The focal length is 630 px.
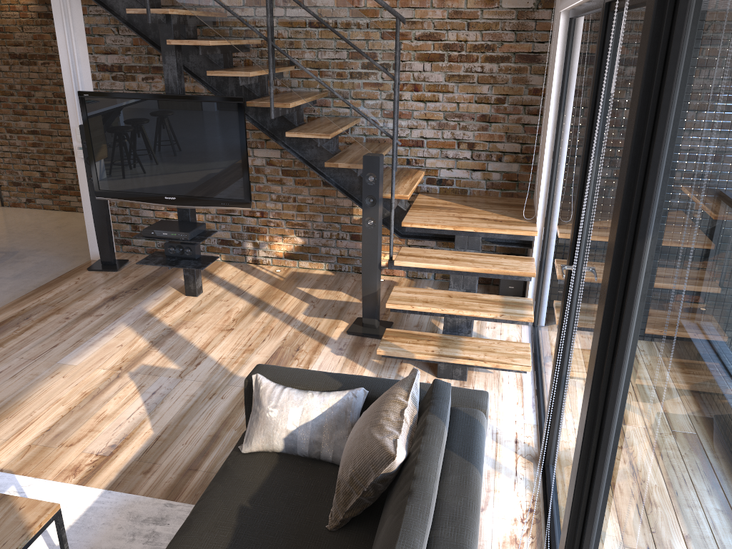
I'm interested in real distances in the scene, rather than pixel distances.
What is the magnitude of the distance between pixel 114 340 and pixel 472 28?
329 centimetres

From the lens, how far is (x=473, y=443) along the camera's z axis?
2204mm

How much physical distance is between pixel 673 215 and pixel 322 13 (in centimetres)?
305

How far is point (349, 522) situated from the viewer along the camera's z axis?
214 cm

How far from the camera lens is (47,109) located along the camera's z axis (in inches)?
292

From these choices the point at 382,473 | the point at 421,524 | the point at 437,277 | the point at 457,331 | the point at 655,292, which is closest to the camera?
the point at 655,292

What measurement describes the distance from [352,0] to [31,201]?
5.35 m

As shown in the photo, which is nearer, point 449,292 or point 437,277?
point 449,292

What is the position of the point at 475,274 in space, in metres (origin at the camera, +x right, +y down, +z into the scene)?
(0.70, -0.06, 4.05)

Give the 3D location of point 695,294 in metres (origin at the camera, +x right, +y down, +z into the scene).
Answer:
(0.57, 0.02, 1.09)

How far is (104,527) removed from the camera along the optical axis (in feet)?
8.52

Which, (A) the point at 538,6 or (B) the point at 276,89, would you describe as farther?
(B) the point at 276,89

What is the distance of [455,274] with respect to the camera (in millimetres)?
4080

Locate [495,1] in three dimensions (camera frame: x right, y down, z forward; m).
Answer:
(0.90, -1.98, 4.44)

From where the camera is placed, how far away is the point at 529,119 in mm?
4670

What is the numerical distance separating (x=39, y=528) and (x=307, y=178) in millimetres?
3553

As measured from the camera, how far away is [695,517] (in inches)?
39.0

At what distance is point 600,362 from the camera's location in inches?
66.5

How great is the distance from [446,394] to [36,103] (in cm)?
705

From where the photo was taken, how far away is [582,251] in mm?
2519

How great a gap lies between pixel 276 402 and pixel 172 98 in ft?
8.47

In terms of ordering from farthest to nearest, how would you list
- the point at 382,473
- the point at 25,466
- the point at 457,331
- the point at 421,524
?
1. the point at 457,331
2. the point at 25,466
3. the point at 382,473
4. the point at 421,524

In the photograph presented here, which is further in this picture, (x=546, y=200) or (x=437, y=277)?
(x=437, y=277)
